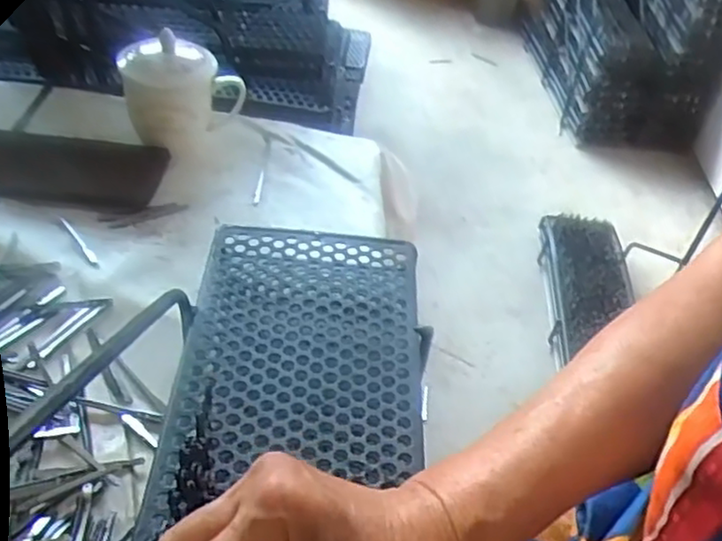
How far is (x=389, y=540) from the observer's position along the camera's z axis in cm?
26.2

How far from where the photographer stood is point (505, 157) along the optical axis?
5.979ft

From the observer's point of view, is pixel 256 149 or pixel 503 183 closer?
pixel 256 149

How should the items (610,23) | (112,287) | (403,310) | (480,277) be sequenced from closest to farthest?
(403,310)
(112,287)
(480,277)
(610,23)

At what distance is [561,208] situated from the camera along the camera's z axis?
1.71 m

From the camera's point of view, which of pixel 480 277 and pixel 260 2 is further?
pixel 480 277

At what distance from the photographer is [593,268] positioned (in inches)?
54.07

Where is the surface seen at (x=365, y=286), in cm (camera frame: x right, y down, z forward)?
(0.3, 1.1, 48.3)

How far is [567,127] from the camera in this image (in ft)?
6.45

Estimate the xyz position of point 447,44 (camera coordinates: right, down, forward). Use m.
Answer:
(0.287, -0.751, 2.314)

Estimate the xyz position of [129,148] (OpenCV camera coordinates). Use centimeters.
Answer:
(-21.8, -11.5, 65.5)

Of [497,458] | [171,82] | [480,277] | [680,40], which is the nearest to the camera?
[497,458]

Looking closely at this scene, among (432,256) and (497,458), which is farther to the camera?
(432,256)

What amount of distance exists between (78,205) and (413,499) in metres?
0.44

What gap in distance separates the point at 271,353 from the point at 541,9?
2.28 metres

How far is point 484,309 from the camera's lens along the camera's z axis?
54.14 inches

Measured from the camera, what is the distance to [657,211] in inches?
66.87

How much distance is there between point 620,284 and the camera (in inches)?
53.15

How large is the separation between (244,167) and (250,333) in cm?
28.4

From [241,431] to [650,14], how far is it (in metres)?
2.02

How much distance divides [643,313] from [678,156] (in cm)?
170.5

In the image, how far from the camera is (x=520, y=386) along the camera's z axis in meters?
1.25

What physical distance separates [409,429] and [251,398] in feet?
0.31
